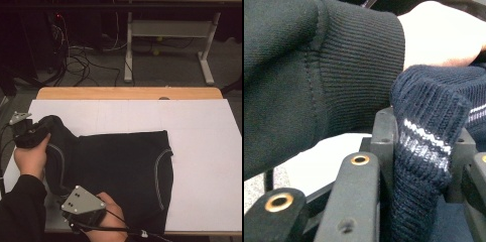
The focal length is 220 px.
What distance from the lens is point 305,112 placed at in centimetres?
11.9

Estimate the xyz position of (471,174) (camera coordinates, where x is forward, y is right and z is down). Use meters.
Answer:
(0.071, 0.037, 0.018)

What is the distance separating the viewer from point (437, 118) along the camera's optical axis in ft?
0.249

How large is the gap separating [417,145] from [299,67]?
73 mm

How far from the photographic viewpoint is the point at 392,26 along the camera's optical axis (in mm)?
136

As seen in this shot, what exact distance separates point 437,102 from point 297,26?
7.4 centimetres

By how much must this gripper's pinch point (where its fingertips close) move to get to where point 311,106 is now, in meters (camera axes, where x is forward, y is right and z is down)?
(0.009, -0.052, -0.014)

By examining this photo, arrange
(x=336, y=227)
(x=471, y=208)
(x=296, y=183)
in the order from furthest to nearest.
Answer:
1. (x=296, y=183)
2. (x=471, y=208)
3. (x=336, y=227)

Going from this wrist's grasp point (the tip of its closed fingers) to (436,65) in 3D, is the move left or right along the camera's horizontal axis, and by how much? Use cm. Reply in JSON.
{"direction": "right", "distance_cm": 2.7}

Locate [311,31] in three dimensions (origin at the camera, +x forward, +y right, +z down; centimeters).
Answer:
(11.1, -2.6, -4.4)

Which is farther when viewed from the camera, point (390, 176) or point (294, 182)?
point (294, 182)

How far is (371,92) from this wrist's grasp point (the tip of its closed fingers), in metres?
0.041

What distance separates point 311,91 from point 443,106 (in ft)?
0.231

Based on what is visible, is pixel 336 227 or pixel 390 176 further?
pixel 390 176

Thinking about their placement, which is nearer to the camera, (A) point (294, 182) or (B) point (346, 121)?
(B) point (346, 121)

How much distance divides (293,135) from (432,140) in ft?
0.247

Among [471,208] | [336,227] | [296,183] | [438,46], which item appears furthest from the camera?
[296,183]

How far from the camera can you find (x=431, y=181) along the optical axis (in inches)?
2.88

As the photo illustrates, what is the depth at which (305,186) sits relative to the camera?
0.217 meters

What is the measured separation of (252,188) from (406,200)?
3.419ft

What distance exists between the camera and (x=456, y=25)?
155 millimetres

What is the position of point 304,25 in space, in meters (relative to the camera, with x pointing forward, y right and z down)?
(0.108, -0.028, -0.045)

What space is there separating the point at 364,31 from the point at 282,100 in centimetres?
5.8

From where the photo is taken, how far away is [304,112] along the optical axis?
11.9 cm

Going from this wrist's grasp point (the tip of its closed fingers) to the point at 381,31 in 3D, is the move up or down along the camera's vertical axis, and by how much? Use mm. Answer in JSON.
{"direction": "up", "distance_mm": 60}

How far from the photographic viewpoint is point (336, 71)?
123 mm

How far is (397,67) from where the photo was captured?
0.137 m
